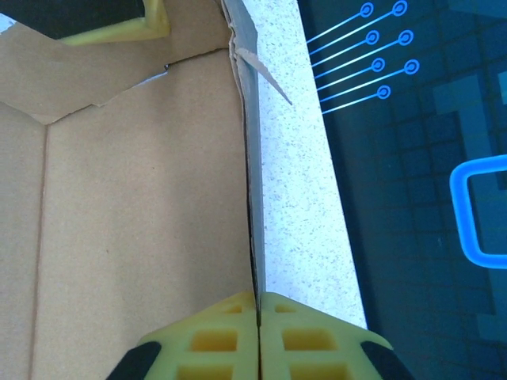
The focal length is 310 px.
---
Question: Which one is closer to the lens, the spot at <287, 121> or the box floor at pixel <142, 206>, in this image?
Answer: The box floor at pixel <142, 206>.

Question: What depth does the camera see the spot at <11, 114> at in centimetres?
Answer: 19.2 centimetres.

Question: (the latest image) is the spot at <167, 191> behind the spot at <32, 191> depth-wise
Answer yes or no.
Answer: No.

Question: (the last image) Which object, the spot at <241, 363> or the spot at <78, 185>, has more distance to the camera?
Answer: The spot at <78, 185>.

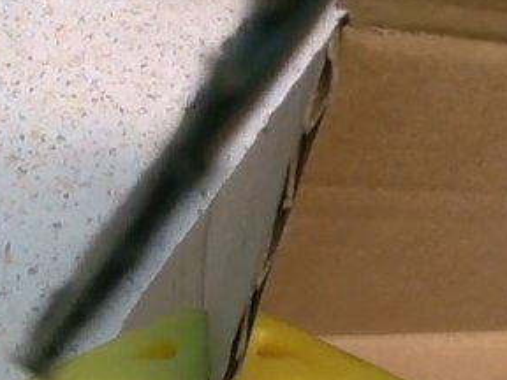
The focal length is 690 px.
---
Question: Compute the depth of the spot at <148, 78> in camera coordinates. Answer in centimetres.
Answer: 35.0 centimetres.

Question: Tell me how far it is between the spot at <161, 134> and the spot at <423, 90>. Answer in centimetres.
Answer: 22.5 centimetres.

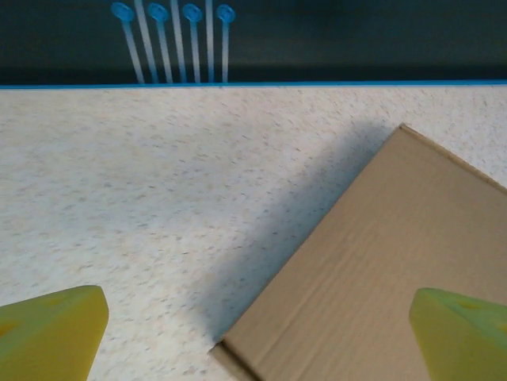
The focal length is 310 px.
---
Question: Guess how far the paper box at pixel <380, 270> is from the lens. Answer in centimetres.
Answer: 24.4 centimetres.

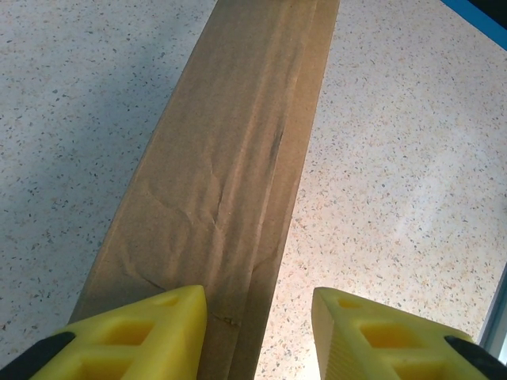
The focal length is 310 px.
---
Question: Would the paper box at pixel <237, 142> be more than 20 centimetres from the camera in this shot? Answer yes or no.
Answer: No.

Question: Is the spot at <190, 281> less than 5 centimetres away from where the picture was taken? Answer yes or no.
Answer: No.

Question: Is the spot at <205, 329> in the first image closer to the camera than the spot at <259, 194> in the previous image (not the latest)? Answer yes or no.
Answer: Yes.

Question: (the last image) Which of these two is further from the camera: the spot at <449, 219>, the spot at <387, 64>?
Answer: The spot at <387, 64>.

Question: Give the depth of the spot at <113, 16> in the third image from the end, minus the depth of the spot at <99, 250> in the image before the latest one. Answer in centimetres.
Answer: 9.2 centimetres.

